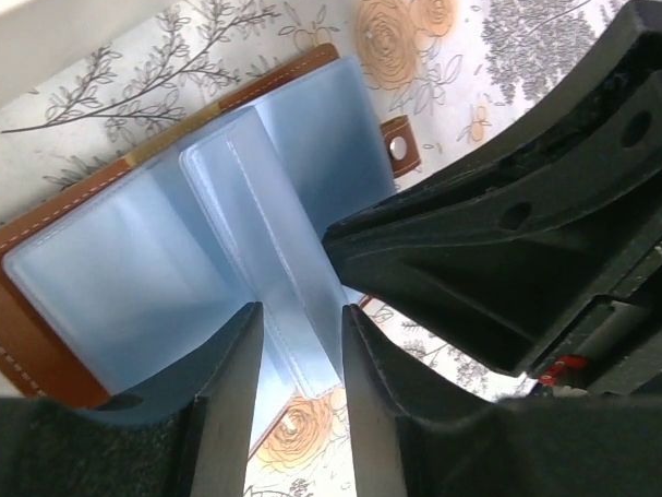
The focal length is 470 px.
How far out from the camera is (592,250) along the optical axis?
12.1 centimetres

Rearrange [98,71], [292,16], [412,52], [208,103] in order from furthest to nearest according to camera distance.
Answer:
[412,52] > [292,16] > [208,103] > [98,71]

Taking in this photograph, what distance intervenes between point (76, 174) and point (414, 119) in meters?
0.153

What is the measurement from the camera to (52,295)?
0.117 metres

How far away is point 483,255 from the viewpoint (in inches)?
5.66

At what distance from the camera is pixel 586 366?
5.71 inches

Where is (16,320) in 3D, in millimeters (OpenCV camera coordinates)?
(-82, 19, 118)

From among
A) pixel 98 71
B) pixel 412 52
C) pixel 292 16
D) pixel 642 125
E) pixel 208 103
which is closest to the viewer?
pixel 642 125

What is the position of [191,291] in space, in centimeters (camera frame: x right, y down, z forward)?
(-4.3, 1.3, 14.1)

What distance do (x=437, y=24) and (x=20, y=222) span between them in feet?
0.678

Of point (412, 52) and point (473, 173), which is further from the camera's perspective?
point (412, 52)

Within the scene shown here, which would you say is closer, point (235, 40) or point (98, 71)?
point (98, 71)

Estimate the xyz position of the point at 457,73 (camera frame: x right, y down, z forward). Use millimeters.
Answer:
(66, -91, 247)

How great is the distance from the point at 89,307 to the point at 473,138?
21.1 centimetres

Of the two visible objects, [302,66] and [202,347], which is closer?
[202,347]

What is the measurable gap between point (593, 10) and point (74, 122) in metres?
0.363

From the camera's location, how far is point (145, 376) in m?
0.134

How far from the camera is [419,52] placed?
228 millimetres

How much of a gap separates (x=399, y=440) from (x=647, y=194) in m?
0.079

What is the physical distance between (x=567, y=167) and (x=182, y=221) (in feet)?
0.342

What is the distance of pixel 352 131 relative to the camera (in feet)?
0.568

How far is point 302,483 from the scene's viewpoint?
195mm

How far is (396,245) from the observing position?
0.493 feet
